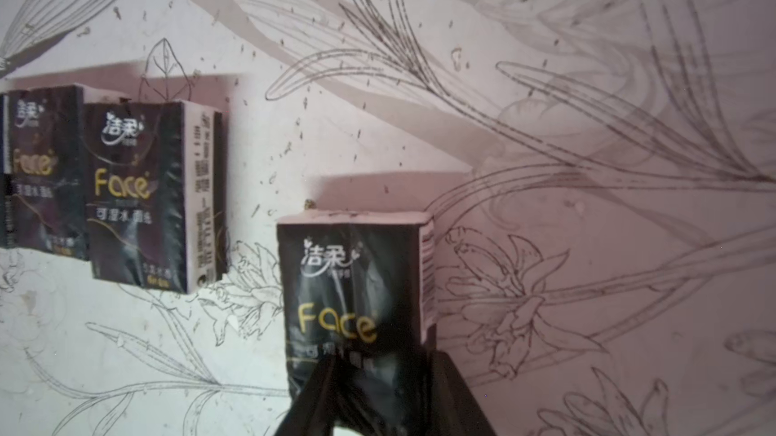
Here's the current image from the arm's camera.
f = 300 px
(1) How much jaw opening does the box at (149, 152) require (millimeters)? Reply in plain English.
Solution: To fit around the box at (149, 152), the fingers should spread 48 millimeters.
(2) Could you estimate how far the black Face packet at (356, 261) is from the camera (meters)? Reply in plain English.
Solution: In camera coordinates, the black Face packet at (356, 261) has a depth of 0.084 meters.
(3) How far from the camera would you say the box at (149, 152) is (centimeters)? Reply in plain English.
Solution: The z-distance from the camera to the box at (149, 152) is 10.3 centimeters.
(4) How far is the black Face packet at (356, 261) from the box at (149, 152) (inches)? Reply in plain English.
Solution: The 3D distance between the black Face packet at (356, 261) and the box at (149, 152) comes to 3.2 inches.
